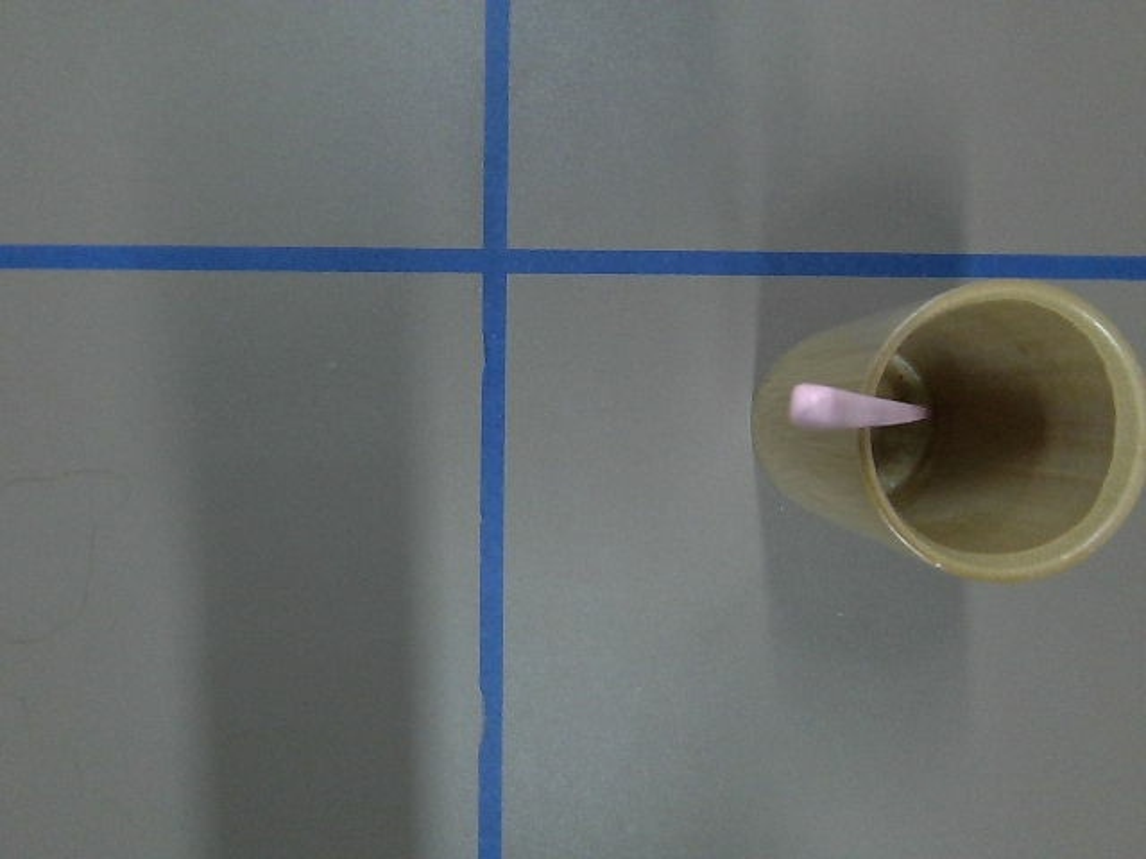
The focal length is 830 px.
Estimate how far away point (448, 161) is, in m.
0.34
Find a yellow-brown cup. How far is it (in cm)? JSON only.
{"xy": [978, 432], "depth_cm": 30.8}
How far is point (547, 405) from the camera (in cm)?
34.7
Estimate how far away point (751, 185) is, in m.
0.34
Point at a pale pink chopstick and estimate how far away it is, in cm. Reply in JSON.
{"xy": [858, 408], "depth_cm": 22.7}
